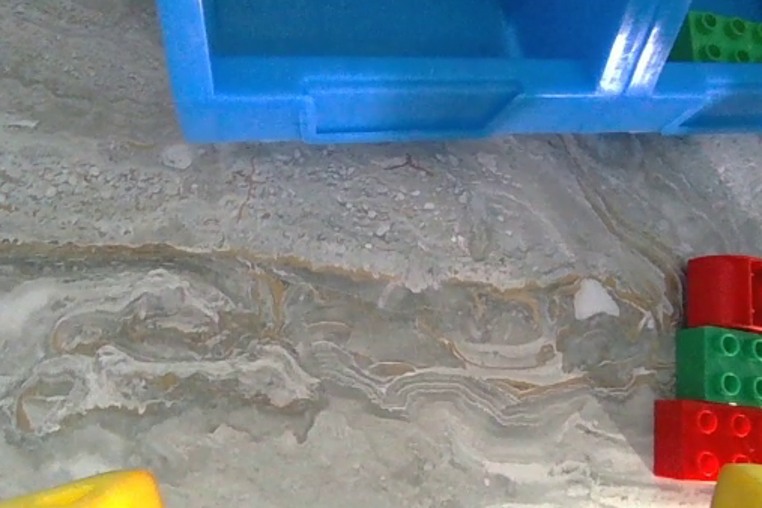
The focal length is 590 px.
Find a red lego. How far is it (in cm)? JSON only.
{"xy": [699, 436], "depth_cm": 23.4}
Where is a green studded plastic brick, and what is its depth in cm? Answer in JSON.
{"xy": [723, 365], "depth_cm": 24.4}
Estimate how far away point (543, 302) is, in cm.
25.0
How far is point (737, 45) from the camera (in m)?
0.278
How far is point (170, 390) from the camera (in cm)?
20.7
